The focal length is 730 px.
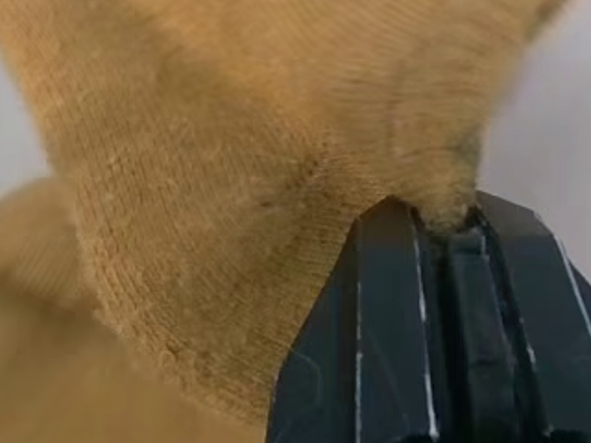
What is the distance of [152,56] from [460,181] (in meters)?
0.059

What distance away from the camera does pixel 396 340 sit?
65 mm

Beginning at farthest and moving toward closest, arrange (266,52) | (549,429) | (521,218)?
(266,52) > (521,218) > (549,429)

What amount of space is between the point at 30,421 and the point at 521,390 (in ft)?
0.339

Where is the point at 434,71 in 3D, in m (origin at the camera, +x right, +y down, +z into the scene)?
(0.019, -0.021, 0.098)

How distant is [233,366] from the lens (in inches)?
3.89

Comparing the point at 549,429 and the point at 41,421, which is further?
the point at 41,421

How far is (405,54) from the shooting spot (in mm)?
102

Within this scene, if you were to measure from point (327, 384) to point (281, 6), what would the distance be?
73 mm

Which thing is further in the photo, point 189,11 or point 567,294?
point 189,11

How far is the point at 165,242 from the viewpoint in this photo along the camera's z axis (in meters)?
0.103

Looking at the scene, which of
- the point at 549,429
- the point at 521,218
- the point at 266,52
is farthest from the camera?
the point at 266,52

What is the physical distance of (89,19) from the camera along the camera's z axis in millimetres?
123

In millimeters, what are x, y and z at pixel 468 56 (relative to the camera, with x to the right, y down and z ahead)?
(24, -23, 96)

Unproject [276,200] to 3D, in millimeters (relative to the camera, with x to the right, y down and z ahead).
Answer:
(-3, -3, 103)

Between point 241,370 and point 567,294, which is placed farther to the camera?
point 241,370

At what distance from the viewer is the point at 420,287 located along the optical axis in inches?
2.77

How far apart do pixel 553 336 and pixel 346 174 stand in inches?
1.74

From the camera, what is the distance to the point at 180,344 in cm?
10.0

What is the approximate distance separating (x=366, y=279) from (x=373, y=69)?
0.138 ft

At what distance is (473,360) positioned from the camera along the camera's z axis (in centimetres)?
6.4

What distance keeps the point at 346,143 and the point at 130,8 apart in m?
0.049

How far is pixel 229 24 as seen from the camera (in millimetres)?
118
